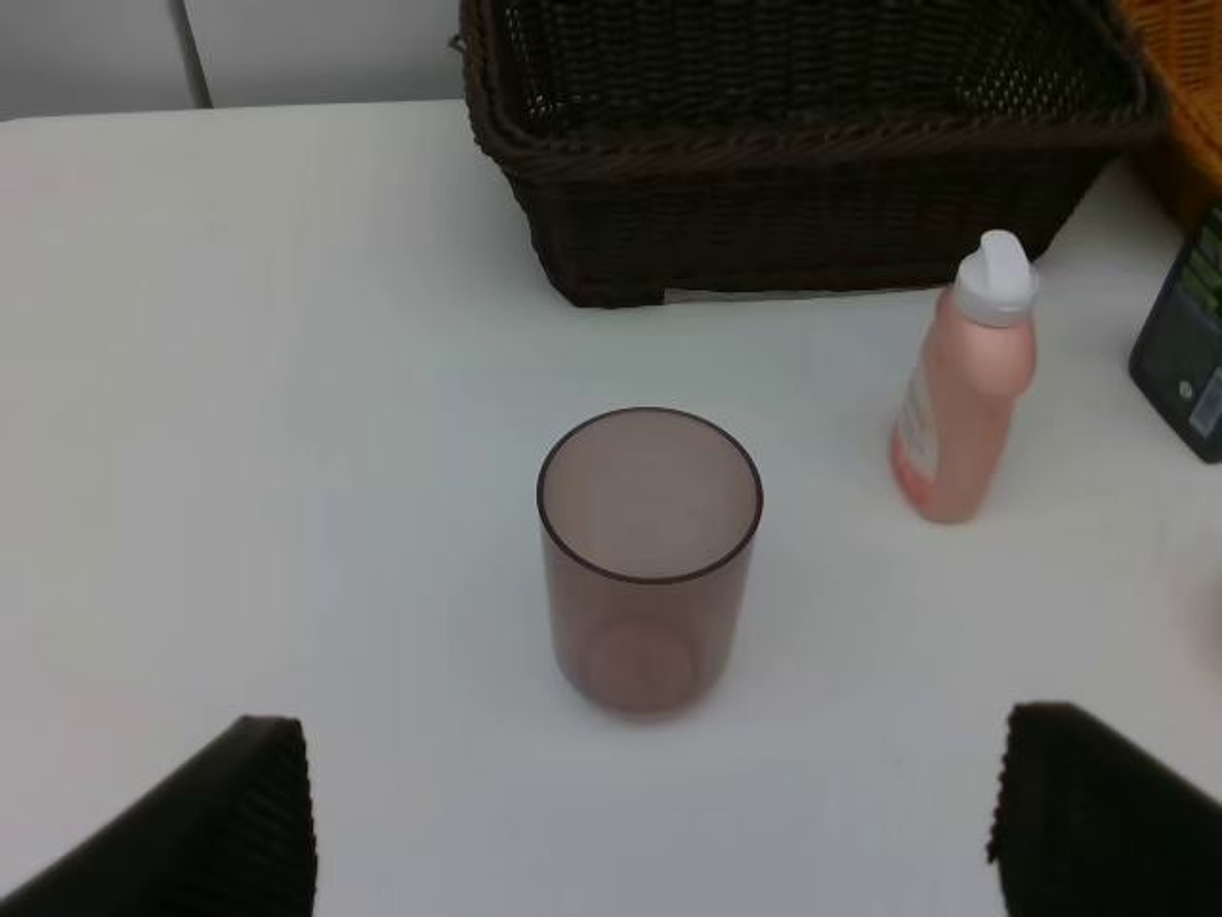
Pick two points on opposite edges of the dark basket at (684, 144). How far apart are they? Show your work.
Actual size ≈ 26.2 cm
Edges: (487, 153), (1114, 153)
Size in the image = 1114 - 487 = 627 px
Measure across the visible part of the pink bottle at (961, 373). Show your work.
Actual size ≈ 3.9 cm
Edges: (920, 359), (1019, 393)
Size in the image = √((1019 - 920)² + (393 - 359)²) = 105 px
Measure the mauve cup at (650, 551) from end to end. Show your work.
Actual size ≈ 10.5 cm
Edges: (650, 409), (650, 713)
Size in the image = 713 - 409 = 304 px
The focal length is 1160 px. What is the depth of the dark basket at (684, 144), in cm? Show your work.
Distance from the camera = focal length · actual size / size in the image = 1160 · 26.2 / 627 = 48.5 cm
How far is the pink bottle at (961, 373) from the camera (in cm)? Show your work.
Distance from the camera = focal length · actual size / size in the image = 1160 · 3.9 / 105 = 43.1 cm
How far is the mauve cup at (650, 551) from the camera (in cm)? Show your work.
Distance from the camera = focal length · actual size / size in the image = 1160 · 10.5 / 304 = 40.1 cm
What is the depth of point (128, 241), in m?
0.575
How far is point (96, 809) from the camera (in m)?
0.387
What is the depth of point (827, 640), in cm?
43.6
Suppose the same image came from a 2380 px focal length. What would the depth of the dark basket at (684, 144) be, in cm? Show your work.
Distance from the camera = focal length · actual size / size in the image = 2380 · 26.2 / 627 = 99.5 cm
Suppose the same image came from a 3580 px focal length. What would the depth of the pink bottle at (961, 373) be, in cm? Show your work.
Distance from the camera = focal length · actual size / size in the image = 3580 · 3.9 / 105 = 133.0 cm
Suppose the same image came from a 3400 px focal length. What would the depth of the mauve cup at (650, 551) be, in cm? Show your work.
Distance from the camera = focal length · actual size / size in the image = 3400 · 10.5 / 304 = 117.4 cm
